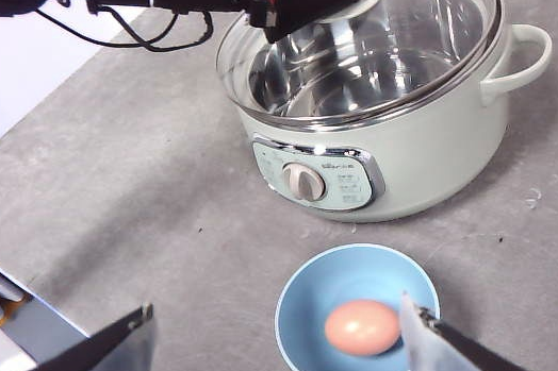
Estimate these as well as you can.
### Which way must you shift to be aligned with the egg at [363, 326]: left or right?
right

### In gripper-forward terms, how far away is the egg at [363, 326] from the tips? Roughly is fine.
around 0.19 m

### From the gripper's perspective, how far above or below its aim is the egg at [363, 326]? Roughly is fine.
down 0.13 m

